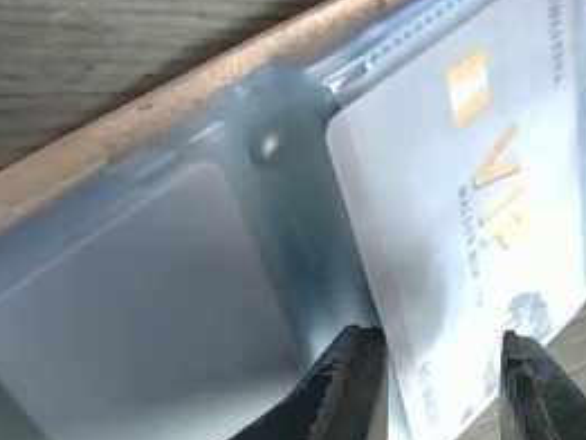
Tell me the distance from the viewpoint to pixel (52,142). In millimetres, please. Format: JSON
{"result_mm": 111}
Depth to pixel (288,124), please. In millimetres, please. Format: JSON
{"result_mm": 123}
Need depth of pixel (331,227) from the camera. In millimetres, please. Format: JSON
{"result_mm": 134}
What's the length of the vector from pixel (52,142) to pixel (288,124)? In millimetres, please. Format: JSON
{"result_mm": 30}
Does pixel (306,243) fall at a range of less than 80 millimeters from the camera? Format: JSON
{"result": false}
